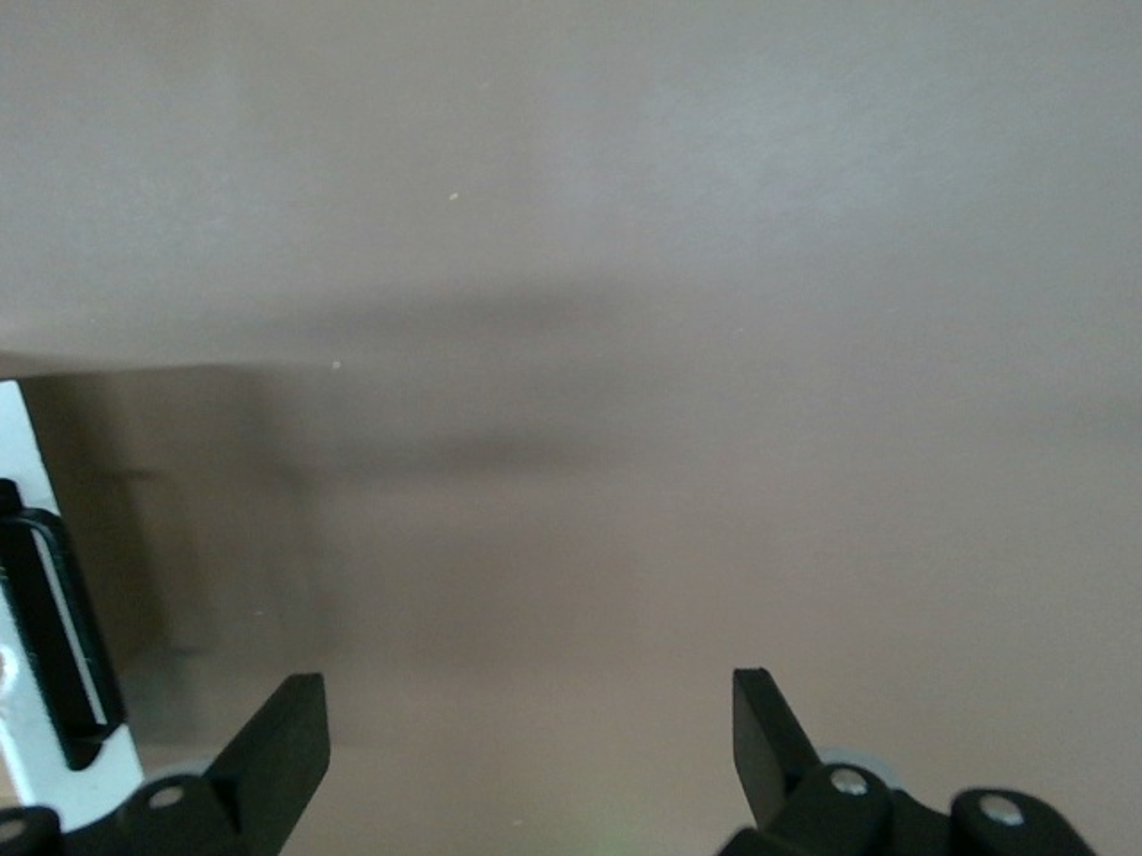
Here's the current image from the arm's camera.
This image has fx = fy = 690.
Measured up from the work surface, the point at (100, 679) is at 14.6 centimetres.
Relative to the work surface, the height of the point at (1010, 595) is 0.0 centimetres.
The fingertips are 35.7 centimetres off the work surface.
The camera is 49.5 centimetres above the work surface.
